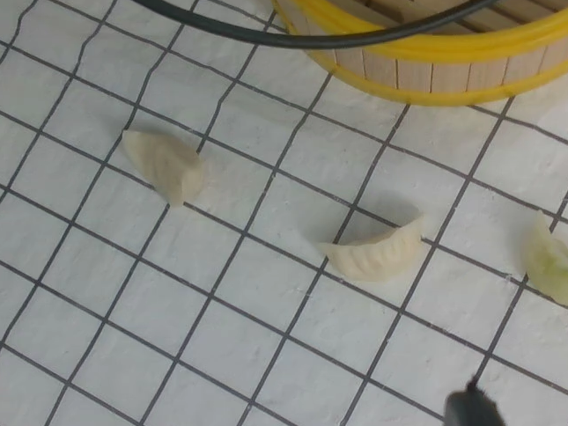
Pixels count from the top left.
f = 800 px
Report the depth value at the white tablecloth at x=23, y=325.
45.3 centimeters
please estimate depth for the spot at x=183, y=30
48.8 centimeters
Depth to the spot at x=547, y=110, please.
43.9 centimeters
How far does the camera sit from the spot at x=52, y=201?
47.2 centimeters
